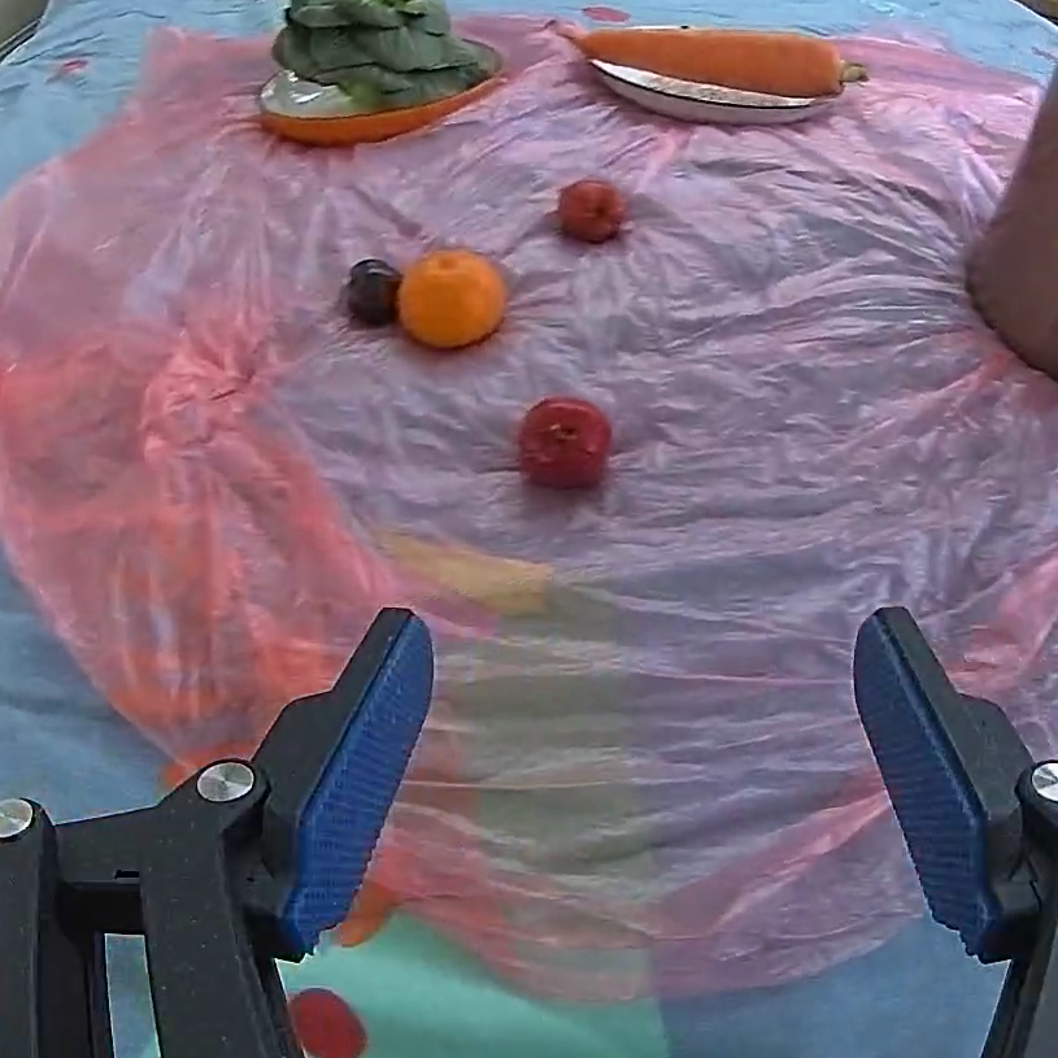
The small red fruit @ x=564, y=439 stays put; if you carried the dark purple fruit @ x=375, y=287 there, would you move it right or left across the image? Right
Based on the photo, is the smooth round orange @ x=448, y=305 too wide to grip with fingers that open to 2.4 in? (yes/no) No
Is the small red fruit @ x=564, y=439 too wide to fit in the gripper, which opens to 0.7 in? (yes/no) Yes
Going from the dark purple fruit @ x=375, y=287 to the smooth round orange @ x=448, y=305, what are the camera-frame left/right, up/down and forward/back distances? Right by 1.4 in, then down by 0.4 in, then back by 0.4 in
